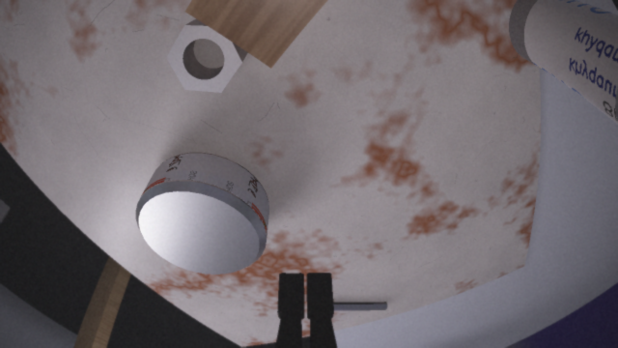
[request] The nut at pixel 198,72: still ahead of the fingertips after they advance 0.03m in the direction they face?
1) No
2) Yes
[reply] 2
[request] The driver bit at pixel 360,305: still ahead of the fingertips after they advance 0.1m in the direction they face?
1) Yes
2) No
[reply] 2
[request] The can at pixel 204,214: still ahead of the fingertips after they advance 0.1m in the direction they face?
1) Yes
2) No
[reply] 2
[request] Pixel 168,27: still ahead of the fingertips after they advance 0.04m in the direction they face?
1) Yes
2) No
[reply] 1
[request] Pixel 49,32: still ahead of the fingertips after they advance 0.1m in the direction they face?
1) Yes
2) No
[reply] 2
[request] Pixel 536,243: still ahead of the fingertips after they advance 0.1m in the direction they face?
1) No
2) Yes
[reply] 1
